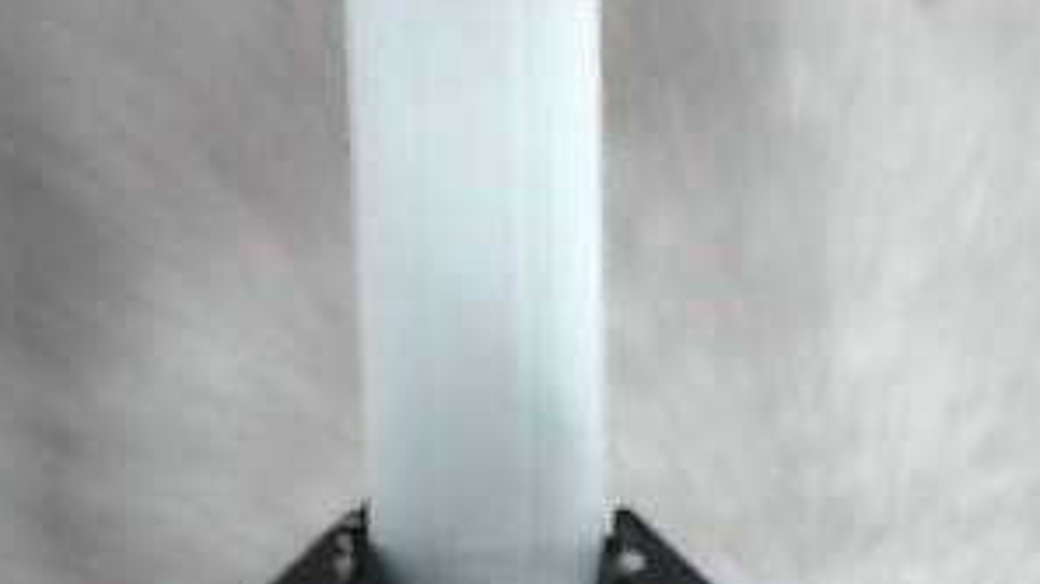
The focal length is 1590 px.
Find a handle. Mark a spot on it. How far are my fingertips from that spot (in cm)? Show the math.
Where the fingertips would meet: pixel (488, 567), depth ~ 13.3 cm
Handle: pixel (463, 106), depth ~ 11.0 cm
Forward = object depth - fingertip depth = 11.0 - 13.3 = -2.3 cm
Right of the fingertips ~ -0.2 cm
Down from the fingertips ~ -3.7 cm
Straight-line distance = sqrt(forward**2 + right**2 + down**2) = sqrt((-2.3)**2 + (-0.2)**2 + (-3.7)**2) = 4.4 cm
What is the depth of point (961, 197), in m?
0.19
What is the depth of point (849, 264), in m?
0.19
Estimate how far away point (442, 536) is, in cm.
11.6
